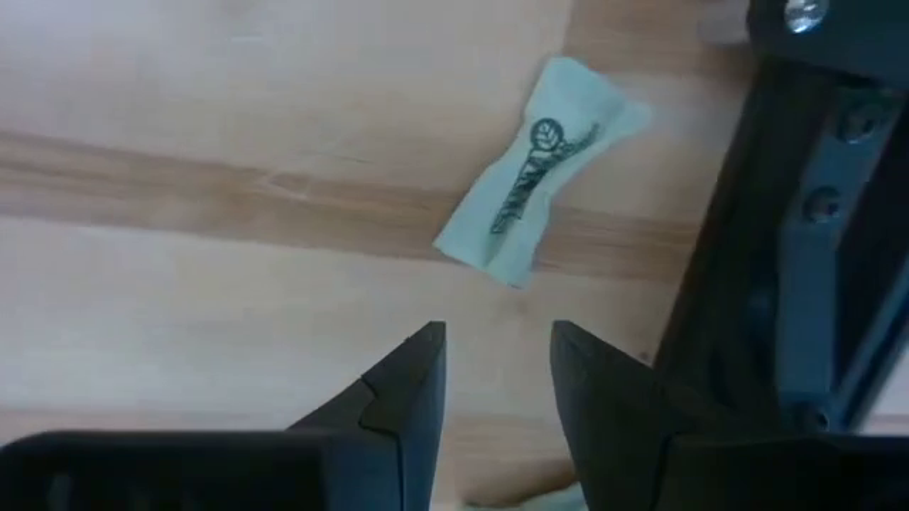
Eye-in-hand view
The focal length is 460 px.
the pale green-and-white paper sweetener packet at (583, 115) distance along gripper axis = 3.2cm.
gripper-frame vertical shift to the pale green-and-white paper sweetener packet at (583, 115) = Up 4.8cm.
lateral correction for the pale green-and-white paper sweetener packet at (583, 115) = Right 2.3cm.
